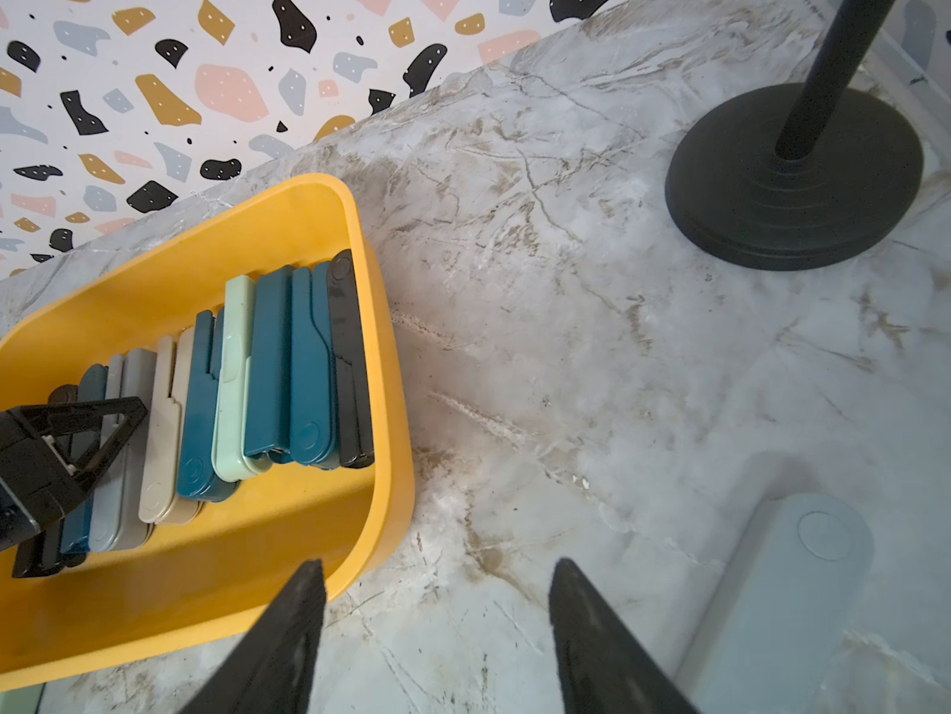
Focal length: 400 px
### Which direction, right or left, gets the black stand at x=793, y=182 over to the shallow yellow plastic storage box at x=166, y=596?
left

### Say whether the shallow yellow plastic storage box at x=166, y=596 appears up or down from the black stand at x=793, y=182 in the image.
down

